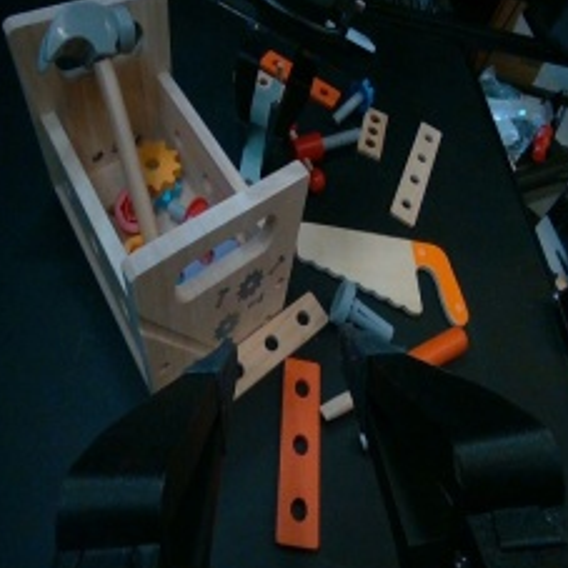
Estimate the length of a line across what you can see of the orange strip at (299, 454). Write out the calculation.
Physical size ~ 2.9 cm
Opposite edges: (281, 454), (319, 454)
Size in the image = 319 - 281 = 38 px
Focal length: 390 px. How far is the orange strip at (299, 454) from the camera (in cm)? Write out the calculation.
Depth = focal length * physical size / size in the image = 390 * 2.9 / 38 = 29.8 cm
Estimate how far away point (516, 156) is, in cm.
96.9
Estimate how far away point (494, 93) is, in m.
1.035
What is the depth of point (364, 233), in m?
0.408
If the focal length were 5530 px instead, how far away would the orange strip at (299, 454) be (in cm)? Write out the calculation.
Depth = focal length * physical size / size in the image = 5530 * 2.9 / 38 = 422.0 cm
